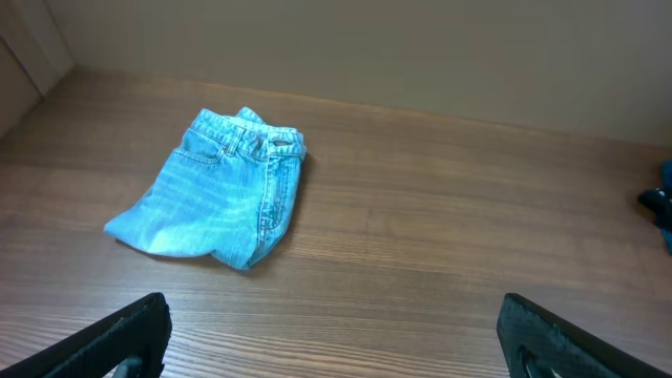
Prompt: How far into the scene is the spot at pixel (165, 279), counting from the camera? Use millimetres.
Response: about 460 millimetres

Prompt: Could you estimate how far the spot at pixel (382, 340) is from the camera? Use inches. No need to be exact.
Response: about 18 inches

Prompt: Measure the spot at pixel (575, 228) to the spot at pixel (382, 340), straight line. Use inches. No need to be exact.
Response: about 17 inches

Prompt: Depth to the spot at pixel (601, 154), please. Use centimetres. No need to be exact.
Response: about 74 centimetres

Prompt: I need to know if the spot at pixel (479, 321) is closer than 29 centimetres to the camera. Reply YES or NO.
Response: NO

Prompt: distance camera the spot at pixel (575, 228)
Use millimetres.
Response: about 606 millimetres

